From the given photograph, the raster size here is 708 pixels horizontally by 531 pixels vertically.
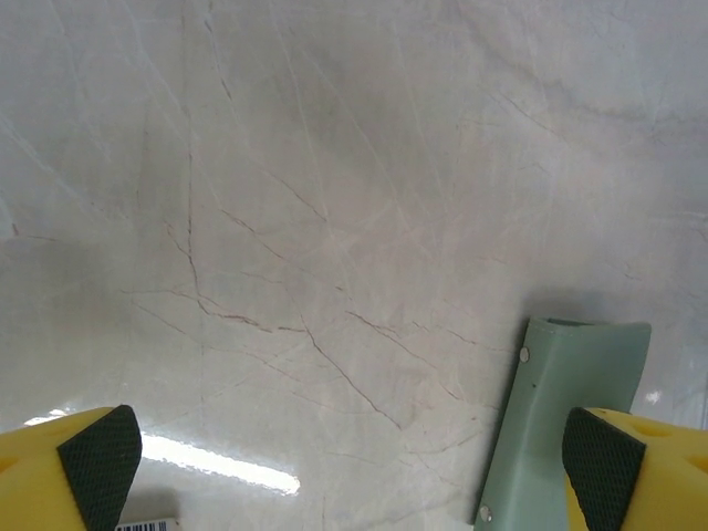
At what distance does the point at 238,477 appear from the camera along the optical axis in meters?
0.141

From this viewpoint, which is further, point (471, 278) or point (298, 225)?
point (471, 278)

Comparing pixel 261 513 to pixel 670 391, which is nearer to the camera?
pixel 261 513

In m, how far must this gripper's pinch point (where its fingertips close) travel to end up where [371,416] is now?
0.071

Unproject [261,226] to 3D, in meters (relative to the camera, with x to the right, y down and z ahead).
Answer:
(-0.025, -0.012, 0.128)

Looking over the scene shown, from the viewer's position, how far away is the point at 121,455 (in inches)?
3.40

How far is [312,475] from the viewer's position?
15.4 centimetres

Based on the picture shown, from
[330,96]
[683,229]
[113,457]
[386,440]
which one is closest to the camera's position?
[113,457]

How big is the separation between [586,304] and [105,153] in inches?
8.12

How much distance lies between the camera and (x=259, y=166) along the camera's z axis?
125 millimetres

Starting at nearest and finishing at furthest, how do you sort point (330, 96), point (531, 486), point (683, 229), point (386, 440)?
point (330, 96), point (386, 440), point (531, 486), point (683, 229)

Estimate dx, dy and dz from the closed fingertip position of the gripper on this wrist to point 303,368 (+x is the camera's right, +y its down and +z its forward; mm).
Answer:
(-15, -1, 51)

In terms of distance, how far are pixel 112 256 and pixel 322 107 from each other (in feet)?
0.237

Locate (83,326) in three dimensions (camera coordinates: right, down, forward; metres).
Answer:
(-0.069, 0.016, 0.112)

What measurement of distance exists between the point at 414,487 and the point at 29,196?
167 millimetres

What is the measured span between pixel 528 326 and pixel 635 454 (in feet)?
0.378

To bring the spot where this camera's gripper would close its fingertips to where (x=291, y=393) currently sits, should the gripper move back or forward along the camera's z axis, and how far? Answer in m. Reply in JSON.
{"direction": "forward", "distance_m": 0.051}

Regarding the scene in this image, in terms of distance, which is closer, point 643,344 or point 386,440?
point 386,440

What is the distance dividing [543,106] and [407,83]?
0.211 feet

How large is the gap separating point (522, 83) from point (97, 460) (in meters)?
0.174

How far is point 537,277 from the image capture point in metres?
0.187

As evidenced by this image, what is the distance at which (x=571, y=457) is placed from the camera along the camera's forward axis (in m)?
0.090

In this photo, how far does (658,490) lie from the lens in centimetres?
6.6

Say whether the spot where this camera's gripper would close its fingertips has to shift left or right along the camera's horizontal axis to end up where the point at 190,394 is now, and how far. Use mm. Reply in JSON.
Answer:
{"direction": "left", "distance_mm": 47}

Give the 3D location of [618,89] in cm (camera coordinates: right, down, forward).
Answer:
(11.8, -7.8, 18.7)

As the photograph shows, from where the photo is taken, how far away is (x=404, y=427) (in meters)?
0.169

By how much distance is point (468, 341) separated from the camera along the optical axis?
0.577 feet
